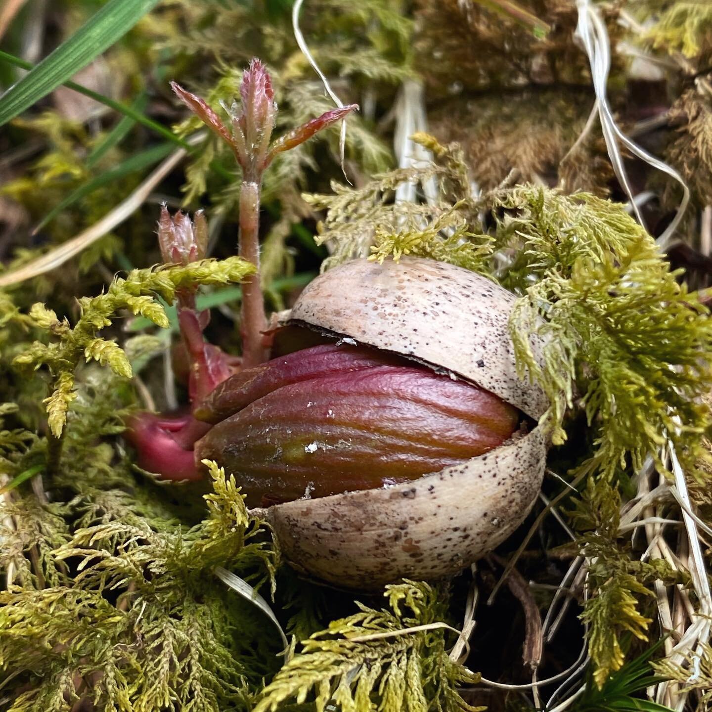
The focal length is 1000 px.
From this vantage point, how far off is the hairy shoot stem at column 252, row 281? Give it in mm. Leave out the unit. 64
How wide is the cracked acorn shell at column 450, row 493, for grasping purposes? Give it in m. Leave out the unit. 0.018
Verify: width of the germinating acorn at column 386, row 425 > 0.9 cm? Yes
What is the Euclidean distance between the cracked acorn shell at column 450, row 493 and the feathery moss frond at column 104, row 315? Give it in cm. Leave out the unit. 2.3
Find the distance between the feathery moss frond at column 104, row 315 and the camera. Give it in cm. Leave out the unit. 5.9
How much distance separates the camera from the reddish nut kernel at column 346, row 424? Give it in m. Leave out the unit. 0.057
